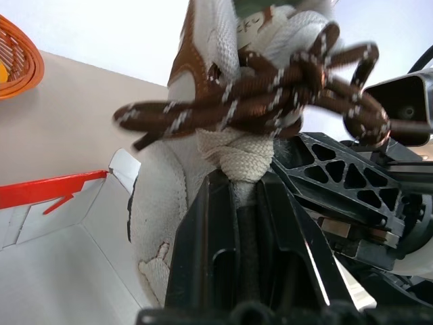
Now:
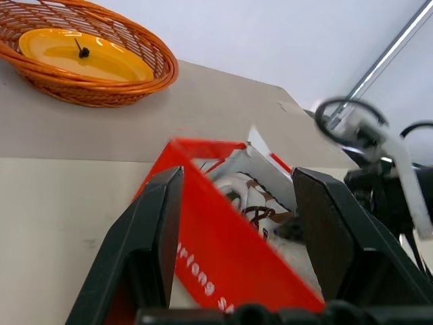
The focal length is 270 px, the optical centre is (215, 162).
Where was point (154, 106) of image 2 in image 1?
[12, 114]
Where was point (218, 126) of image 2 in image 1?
[101, 139]
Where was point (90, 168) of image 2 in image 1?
out of view
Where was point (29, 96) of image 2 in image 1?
out of view
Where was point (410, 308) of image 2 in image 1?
on the gripper
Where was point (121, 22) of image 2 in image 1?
out of view
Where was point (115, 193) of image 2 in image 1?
out of view
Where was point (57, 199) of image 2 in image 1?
out of view
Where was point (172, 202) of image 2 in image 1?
on the gripper
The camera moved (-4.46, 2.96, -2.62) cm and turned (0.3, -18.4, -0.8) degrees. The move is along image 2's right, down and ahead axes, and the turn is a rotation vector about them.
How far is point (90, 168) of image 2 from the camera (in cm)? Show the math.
Match in image 1: out of view, so can't triangulate
Depth by eye ≈ 30.1 cm
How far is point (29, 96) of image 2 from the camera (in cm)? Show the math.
Match in image 1: out of view, so can't triangulate
Depth by eye ≈ 33.9 cm
